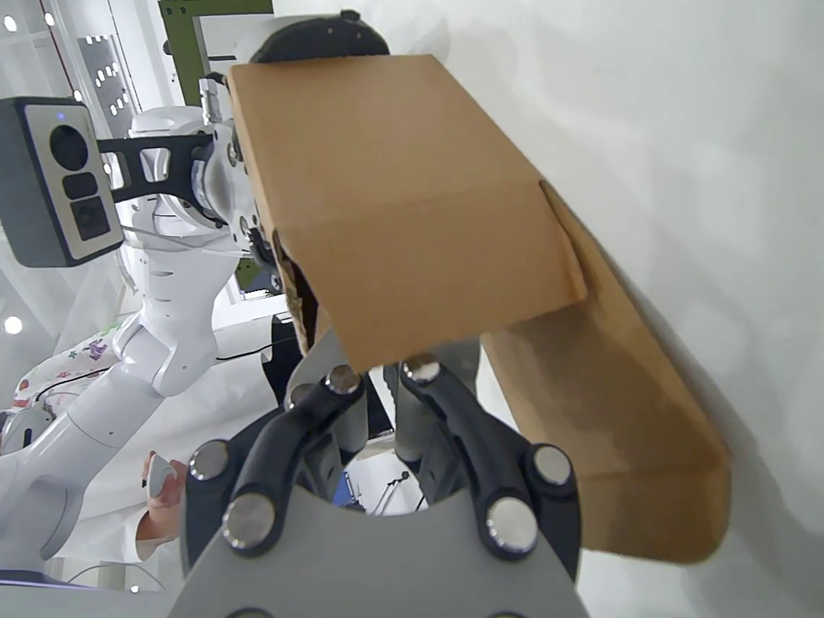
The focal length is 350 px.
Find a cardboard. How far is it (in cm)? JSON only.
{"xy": [407, 222], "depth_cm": 9.6}
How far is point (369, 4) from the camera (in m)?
0.184
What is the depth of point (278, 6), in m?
0.381
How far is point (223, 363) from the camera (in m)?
0.775
